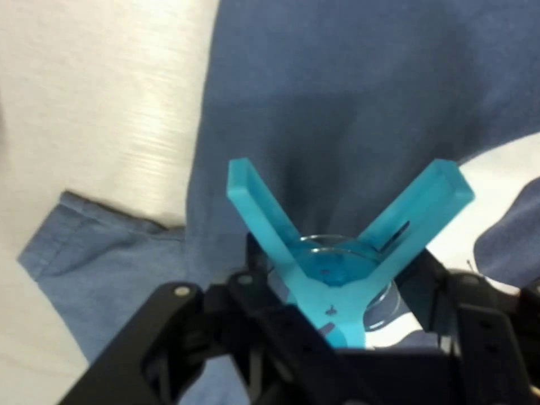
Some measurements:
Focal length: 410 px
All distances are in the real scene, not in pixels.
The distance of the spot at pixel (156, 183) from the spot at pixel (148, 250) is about 1.6 inches.
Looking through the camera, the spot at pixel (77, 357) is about 11.2 inches away.
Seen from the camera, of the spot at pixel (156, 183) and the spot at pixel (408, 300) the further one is the spot at pixel (156, 183).
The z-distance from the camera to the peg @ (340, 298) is 6.1 inches.
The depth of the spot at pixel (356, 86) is 6.4 inches.
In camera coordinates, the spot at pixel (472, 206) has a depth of 7.3 inches.
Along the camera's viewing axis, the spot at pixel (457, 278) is 5.0 inches out.
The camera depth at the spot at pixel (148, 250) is 8.6 inches.
